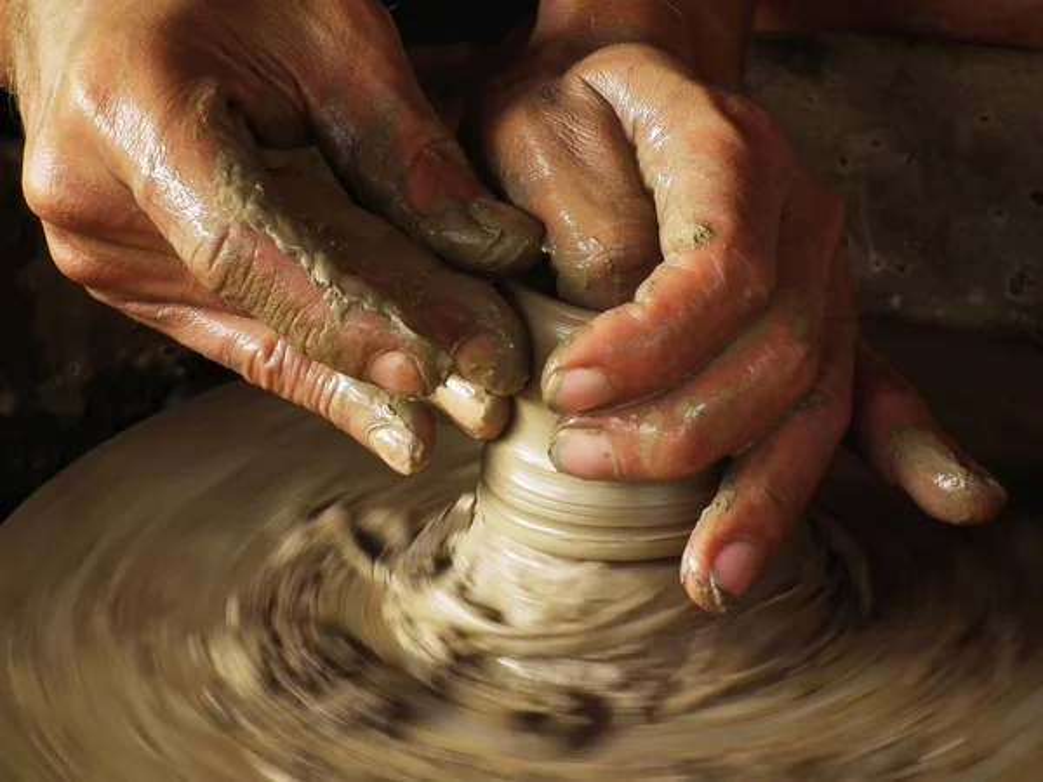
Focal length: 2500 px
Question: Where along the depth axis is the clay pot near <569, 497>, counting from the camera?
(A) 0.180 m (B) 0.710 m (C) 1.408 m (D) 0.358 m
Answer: (B)

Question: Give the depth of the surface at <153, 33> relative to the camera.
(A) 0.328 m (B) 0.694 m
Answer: (B)

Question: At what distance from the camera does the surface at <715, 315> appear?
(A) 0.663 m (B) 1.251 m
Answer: (A)

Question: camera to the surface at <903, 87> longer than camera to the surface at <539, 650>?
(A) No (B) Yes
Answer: (B)

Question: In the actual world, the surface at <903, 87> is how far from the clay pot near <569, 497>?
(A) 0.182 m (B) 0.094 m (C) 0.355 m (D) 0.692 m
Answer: (C)

